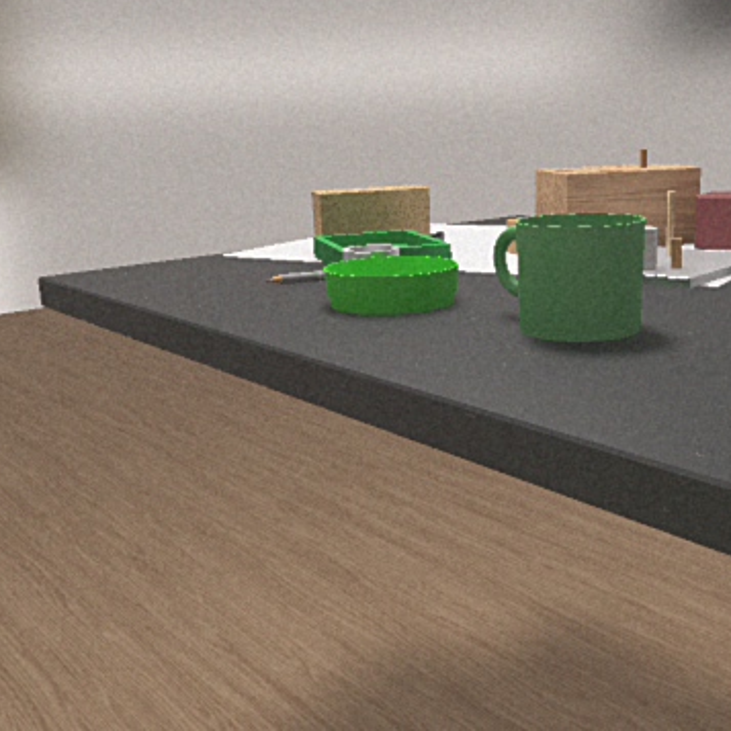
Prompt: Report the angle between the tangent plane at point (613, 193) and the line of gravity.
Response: 0°

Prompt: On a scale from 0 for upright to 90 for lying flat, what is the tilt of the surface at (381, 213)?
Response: 0°

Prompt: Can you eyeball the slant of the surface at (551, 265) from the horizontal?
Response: 88°

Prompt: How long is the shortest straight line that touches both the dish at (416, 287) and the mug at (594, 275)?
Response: 4 centimetres

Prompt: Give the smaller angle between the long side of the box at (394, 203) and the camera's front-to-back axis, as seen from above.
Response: 76°

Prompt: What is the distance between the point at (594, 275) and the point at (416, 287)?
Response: 16 centimetres

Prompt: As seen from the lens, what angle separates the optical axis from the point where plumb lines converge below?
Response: 76°

